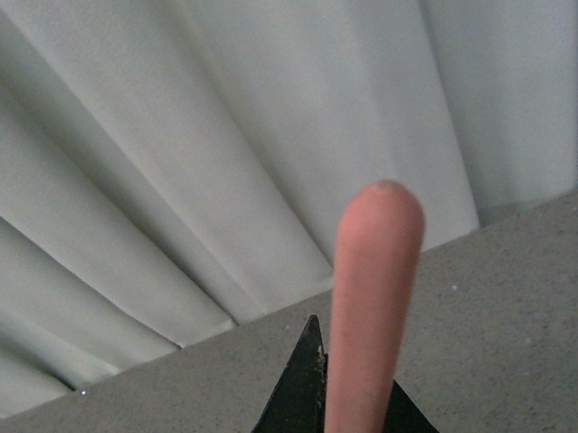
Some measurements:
**Depth reading at the spot at [254, 154] (mm)? Leave out the unit.**
381

**Tell which is farther away: the spot at [484, 136] or the spot at [234, 130].**
spot at [484, 136]

**Seen from the camera, which is farther off, the spot at [497, 308] or the spot at [85, 66]?**
spot at [497, 308]

**From the camera's point of view, is the spot at [436, 77] more than 160 mm away? Write 1 for yes and 0 for no.**
1

**What distance separates the spot at [129, 125] from the camera (mm)? Leave out the unit.**
313

**How far would I have to move to get from the spot at [497, 308] to the spot at [129, 125] in a straight line (mm)? Leave out the unit.**
360

**Based on this photo, what's the distance between the spot at [254, 154] and the spot at [436, 77] (mm)? Leave out the unit.**
167

